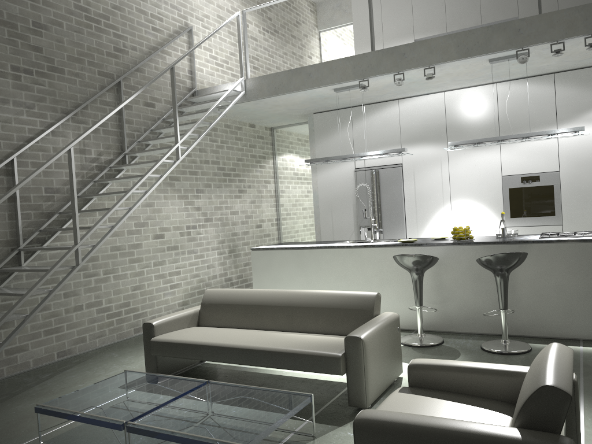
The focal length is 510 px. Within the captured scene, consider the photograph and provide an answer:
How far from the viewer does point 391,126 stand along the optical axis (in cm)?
770

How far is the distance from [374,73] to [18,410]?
504 cm

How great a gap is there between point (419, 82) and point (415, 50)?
786 mm

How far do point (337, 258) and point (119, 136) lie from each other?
3061mm

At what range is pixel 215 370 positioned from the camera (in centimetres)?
473

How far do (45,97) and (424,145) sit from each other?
4965mm

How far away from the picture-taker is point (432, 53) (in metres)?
5.87

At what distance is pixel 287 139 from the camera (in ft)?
30.5

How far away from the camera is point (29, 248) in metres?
5.02

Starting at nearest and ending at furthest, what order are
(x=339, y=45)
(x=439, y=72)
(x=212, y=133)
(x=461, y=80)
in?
(x=439, y=72)
(x=461, y=80)
(x=212, y=133)
(x=339, y=45)

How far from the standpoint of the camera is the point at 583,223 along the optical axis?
21.4ft

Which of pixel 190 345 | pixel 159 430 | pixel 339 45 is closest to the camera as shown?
pixel 159 430

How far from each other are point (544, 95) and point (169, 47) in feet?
16.7

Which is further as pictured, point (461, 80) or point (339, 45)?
point (339, 45)

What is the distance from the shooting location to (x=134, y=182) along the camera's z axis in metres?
6.49

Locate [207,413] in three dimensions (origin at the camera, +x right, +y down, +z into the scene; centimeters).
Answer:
(-52, 113, 303)

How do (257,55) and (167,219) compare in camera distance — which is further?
(257,55)

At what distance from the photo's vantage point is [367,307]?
417cm

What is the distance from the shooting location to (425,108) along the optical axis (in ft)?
24.4

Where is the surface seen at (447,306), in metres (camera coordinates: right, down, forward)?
(1.64, 0.91, 5.54)

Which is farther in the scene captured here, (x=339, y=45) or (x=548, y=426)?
(x=339, y=45)

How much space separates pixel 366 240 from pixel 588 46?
3.09 metres

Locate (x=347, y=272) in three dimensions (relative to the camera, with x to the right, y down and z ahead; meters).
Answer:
(0.61, 0.60, 6.09)
